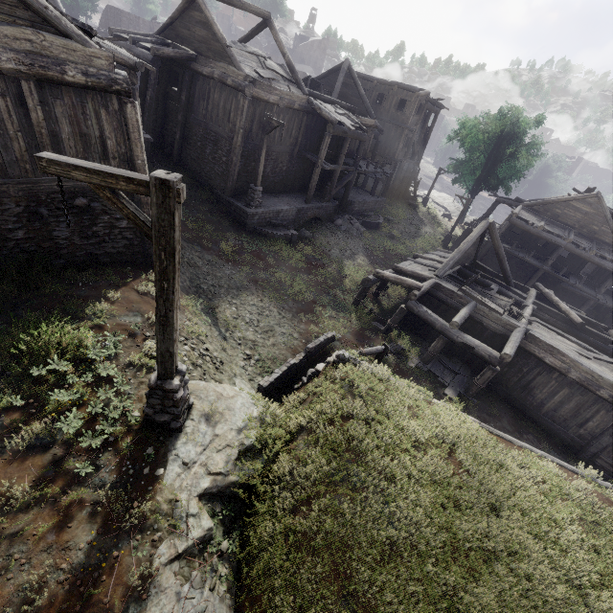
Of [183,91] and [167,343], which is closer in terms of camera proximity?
[167,343]

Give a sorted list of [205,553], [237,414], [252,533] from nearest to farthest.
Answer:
[205,553] < [252,533] < [237,414]

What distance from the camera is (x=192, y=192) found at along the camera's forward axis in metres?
18.4

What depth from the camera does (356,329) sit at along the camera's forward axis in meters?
15.2

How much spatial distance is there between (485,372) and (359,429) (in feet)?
30.1

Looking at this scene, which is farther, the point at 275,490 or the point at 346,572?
the point at 275,490

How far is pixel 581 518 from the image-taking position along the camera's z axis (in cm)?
667

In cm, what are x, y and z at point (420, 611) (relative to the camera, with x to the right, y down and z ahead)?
(166, 448, 450)

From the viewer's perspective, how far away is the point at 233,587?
193 inches

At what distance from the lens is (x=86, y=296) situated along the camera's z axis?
8312mm

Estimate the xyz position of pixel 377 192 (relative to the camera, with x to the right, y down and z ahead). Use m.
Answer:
(7.92, -12.60, 34.03)

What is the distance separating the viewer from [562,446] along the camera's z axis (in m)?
13.3

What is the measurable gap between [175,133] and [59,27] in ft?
46.9

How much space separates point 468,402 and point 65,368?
14.4m

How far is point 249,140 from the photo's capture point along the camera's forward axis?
1744 centimetres

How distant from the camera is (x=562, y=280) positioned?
25719 mm

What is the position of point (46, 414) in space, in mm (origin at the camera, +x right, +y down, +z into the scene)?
(-4799, 1989, 5656)

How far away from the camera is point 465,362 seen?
615 inches

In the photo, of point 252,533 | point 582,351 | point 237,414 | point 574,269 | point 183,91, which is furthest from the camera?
point 574,269

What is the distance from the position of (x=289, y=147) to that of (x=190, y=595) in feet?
70.0

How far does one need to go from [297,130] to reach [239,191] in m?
5.57

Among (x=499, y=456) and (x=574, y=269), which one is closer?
(x=499, y=456)

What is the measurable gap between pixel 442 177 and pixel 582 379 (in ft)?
242
